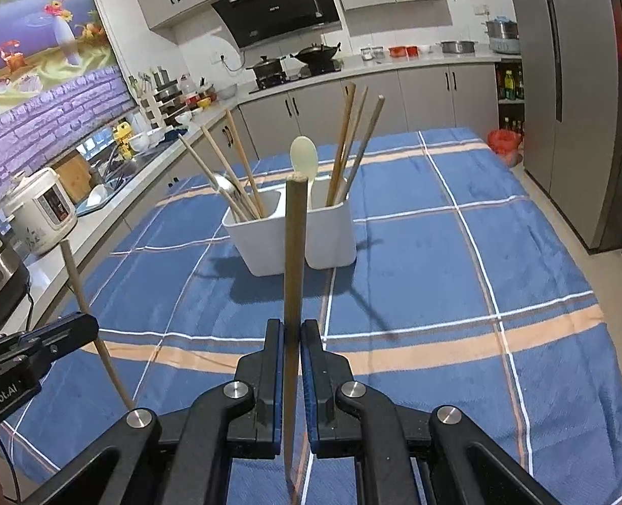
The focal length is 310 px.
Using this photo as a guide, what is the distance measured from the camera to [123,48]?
1.558 m

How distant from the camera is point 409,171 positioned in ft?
1.753

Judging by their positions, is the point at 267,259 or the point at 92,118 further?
the point at 92,118

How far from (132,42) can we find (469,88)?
2.524 meters

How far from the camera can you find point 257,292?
1.298 ft

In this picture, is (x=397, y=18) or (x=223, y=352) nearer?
(x=223, y=352)

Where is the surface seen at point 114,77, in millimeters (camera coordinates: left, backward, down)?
(1271, -1493, -1161)

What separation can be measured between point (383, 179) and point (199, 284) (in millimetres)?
358

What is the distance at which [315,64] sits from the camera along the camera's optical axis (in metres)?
2.076

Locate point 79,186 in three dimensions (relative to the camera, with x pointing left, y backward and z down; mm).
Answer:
(1207, -1272, -348)

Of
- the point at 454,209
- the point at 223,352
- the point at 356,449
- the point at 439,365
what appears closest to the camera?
the point at 356,449

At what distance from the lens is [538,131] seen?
4.620ft

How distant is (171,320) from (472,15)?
3003 millimetres

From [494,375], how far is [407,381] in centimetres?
8.3

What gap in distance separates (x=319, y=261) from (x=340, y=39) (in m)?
2.524

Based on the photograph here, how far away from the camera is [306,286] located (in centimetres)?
38.3

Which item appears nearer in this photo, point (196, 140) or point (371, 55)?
point (196, 140)

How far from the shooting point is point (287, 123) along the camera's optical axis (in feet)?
7.166

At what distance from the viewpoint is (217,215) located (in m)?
0.588

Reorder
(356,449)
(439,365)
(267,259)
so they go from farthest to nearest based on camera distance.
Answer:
(267,259) → (439,365) → (356,449)

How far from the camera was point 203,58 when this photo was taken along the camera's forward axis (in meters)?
2.311

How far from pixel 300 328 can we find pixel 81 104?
193.2 centimetres

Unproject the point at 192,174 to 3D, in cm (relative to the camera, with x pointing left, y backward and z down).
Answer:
(60.5, -147.9, -40.4)
